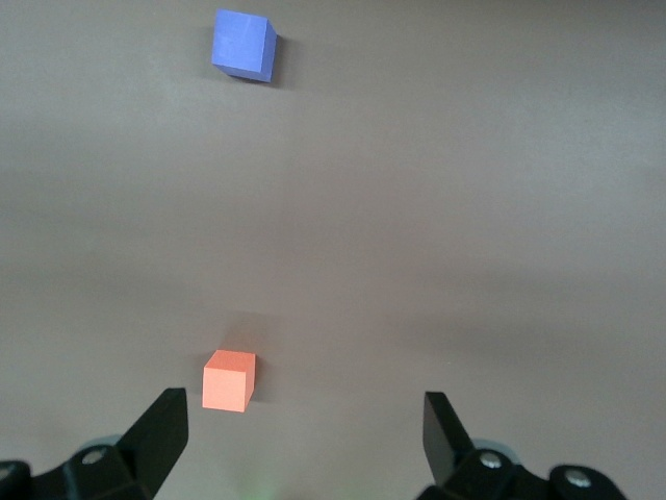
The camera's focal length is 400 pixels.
Q1. How broad is the orange block at (230, 369) (centimeters)? Roughly is fine. Return JSON.
A1. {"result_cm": 7}

Q2. For this image, determine the depth of the orange block at (230, 369). In centimeters, please. Roughly is fine. Return JSON.
A2. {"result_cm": 56}

Q3. What distance separates the orange block at (230, 369) from the blue block at (246, 36) (centimeters)? Roughly is fine. Return JSON.
A3. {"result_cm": 43}

